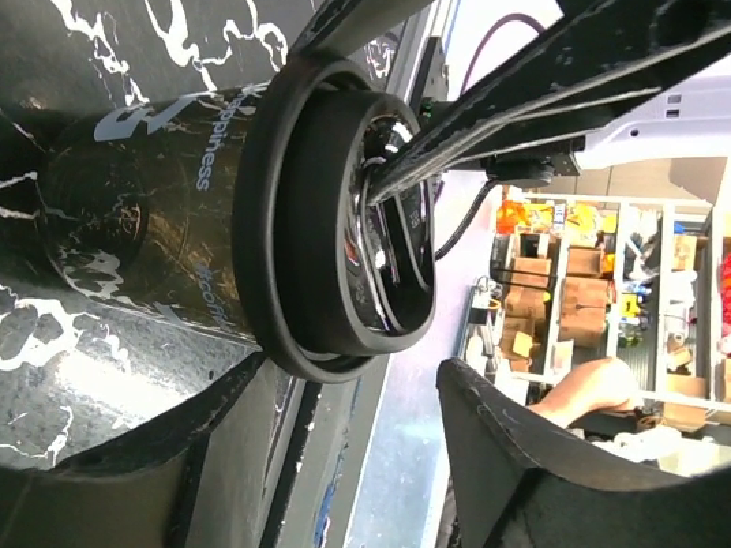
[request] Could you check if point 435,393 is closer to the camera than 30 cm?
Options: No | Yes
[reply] No
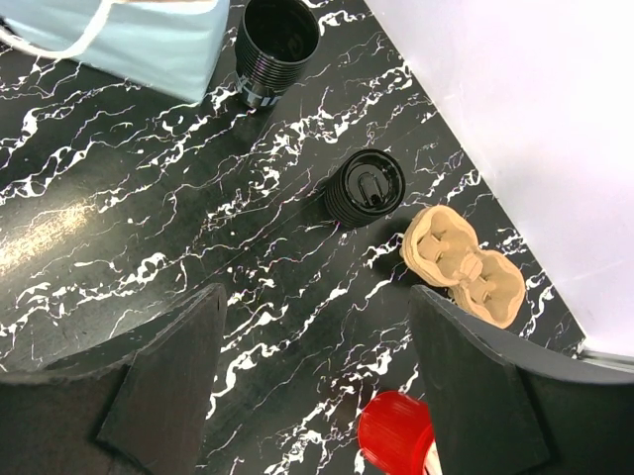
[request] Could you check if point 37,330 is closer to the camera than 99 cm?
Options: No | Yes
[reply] Yes
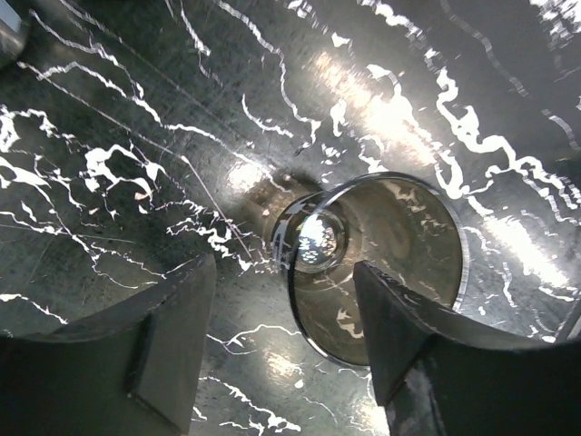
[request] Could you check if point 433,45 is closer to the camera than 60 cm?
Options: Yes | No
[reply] Yes
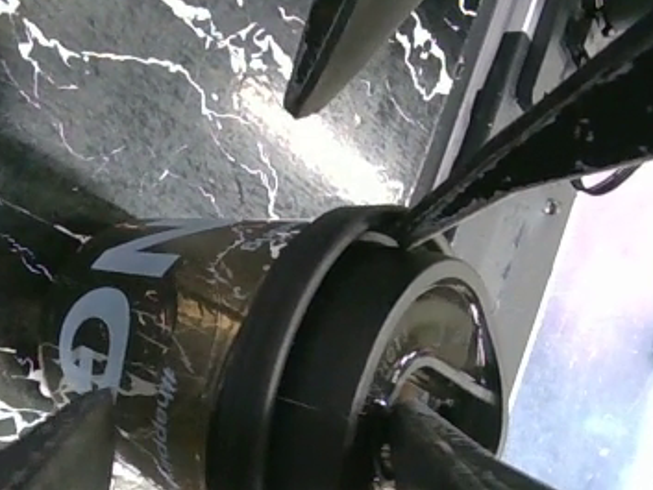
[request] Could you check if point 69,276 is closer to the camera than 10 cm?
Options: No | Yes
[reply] No
